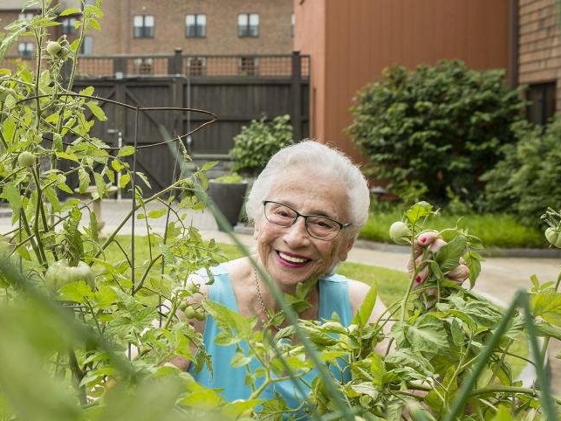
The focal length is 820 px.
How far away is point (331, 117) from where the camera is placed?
46.8 feet

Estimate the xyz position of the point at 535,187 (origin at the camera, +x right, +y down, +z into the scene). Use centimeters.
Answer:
(300, -27, 966)

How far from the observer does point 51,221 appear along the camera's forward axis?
4.11ft

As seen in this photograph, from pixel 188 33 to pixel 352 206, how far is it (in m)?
44.2

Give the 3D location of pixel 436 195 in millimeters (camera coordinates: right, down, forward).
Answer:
(2366, -231, 12453)

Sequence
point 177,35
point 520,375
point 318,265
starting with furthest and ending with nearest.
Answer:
point 177,35, point 520,375, point 318,265

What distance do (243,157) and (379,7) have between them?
378 cm

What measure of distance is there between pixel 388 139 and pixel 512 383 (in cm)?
1163

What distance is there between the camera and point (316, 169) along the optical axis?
2.20 meters

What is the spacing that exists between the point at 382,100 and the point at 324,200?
1101 cm

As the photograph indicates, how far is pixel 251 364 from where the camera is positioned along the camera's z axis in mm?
1978

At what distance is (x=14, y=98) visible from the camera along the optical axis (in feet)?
3.74

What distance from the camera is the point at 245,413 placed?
1.88ft

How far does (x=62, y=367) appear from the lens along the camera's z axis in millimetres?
914

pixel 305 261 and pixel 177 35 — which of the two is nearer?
pixel 305 261

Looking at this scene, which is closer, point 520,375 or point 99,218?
point 520,375

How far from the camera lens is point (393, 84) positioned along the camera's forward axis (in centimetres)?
1319

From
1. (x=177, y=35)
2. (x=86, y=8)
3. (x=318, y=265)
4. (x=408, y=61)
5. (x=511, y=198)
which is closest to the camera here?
(x=86, y=8)

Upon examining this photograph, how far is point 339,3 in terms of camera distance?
13949 millimetres

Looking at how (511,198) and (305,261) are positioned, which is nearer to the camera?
(305,261)

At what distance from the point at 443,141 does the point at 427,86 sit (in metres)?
0.92

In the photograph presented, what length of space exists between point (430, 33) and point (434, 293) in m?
12.9

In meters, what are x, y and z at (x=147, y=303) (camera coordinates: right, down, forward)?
(-0.24, 0.17, 1.50)
